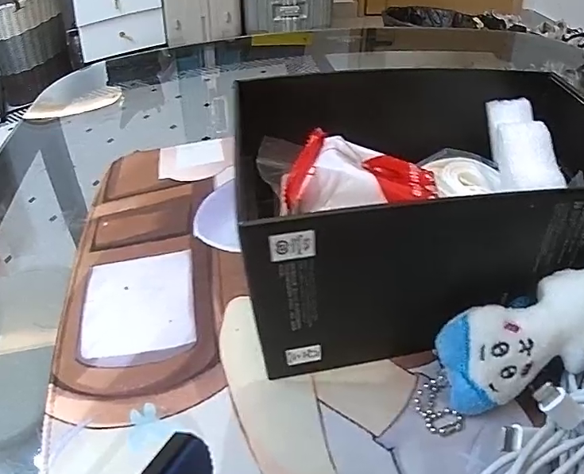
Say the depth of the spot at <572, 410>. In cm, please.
12.6 cm, roughly.
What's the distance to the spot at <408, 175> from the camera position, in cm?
Close to 19.6 cm.
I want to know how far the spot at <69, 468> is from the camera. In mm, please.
158 mm, roughly.
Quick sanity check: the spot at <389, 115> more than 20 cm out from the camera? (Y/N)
Y
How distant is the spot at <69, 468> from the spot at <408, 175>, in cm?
That's roughly 17.8 cm.
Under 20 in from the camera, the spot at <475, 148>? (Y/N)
Y
